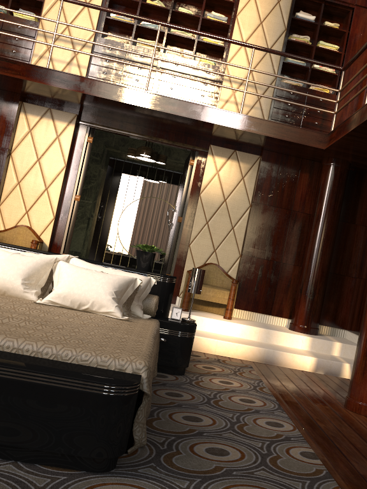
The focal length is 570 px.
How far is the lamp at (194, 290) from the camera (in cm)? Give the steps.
Edge pixels: (198, 268), (187, 322)
Real span: about 39.7 cm
Span in the image = sqrt((198 - 187)^2 + (322 - 268)^2) = 55 px
Depth = focal length * real span / span in the image = 570 * 39.7 / 55 = 411.4 cm
